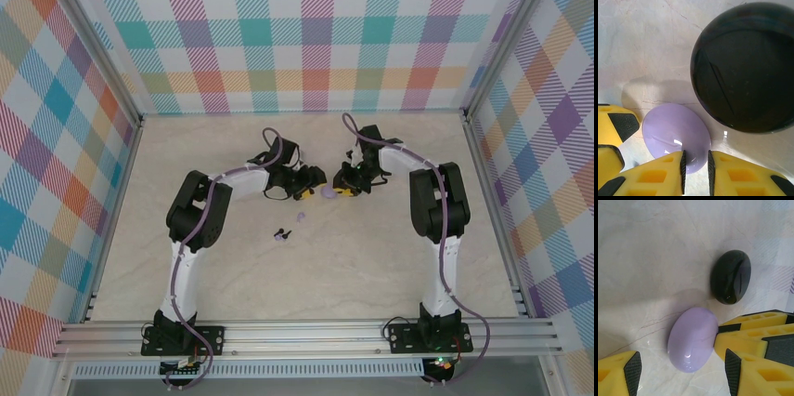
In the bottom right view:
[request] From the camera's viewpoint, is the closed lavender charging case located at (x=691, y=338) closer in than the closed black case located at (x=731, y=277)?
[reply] Yes
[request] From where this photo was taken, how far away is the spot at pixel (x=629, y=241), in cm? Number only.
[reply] 7.6
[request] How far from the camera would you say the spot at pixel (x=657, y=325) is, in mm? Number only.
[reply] 104
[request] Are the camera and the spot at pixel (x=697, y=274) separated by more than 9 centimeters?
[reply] Yes
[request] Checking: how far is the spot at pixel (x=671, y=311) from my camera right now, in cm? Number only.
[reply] 11.2
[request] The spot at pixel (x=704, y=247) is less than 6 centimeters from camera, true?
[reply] No
